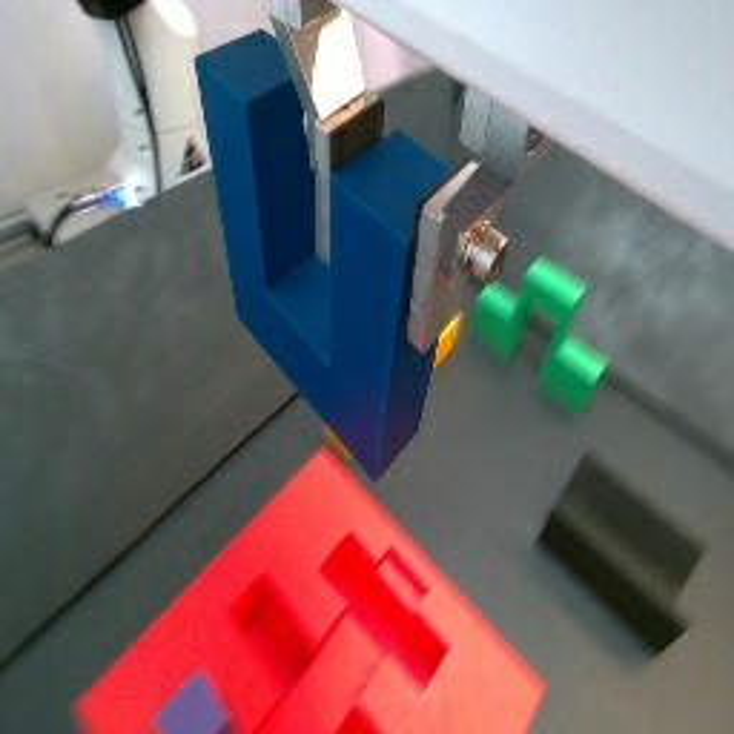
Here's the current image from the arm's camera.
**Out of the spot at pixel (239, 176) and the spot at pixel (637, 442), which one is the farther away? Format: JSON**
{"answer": "spot at pixel (637, 442)"}

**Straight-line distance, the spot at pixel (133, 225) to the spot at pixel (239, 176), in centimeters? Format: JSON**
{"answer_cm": 30.3}

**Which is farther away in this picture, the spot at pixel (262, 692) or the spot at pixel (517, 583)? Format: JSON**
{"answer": "spot at pixel (517, 583)"}

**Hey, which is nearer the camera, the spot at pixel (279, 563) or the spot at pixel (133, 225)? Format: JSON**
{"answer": "spot at pixel (279, 563)"}

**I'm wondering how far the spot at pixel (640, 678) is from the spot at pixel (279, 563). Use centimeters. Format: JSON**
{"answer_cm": 31.7}

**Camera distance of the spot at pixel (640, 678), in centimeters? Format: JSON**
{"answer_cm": 38.1}

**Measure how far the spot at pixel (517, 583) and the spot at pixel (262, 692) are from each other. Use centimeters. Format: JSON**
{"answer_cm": 24.4}

